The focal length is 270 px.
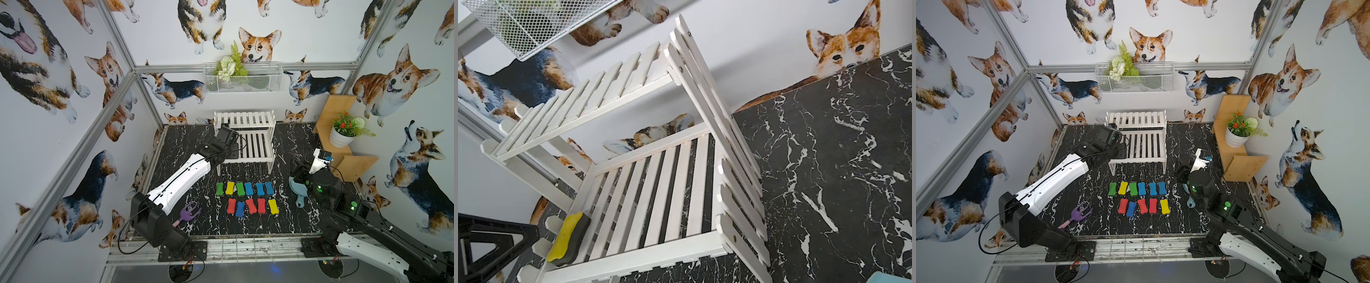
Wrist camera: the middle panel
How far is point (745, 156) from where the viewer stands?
42.2 centimetres

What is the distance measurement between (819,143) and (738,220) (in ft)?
0.814

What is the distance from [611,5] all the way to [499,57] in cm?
41.8

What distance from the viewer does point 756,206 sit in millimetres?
410

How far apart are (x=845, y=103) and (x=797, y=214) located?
238mm

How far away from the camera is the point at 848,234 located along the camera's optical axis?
336 millimetres

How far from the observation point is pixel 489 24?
502 mm

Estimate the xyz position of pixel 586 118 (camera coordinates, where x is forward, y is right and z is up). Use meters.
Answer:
(0.333, -0.113, 0.025)

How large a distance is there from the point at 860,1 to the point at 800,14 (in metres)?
0.114

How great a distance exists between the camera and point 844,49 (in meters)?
0.543

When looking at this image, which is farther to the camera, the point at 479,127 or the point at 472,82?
the point at 479,127

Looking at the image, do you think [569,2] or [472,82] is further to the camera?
[472,82]

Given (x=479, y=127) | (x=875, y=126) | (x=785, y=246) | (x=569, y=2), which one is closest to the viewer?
(x=785, y=246)

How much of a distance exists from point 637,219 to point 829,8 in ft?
1.677

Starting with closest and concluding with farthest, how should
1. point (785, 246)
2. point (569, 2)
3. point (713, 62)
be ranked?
1. point (785, 246)
2. point (569, 2)
3. point (713, 62)

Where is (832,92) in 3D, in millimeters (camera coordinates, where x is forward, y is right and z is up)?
(516, 306, 94)

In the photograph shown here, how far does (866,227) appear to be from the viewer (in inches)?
12.90

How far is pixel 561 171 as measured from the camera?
49.1 cm

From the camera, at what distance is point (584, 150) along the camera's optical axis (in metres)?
0.885

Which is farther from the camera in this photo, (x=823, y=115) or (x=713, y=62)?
(x=713, y=62)

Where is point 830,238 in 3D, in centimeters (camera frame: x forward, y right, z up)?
(34.7, 20.2, -12.5)

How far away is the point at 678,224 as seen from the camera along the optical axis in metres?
0.337

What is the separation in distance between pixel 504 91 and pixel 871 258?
2.892 feet
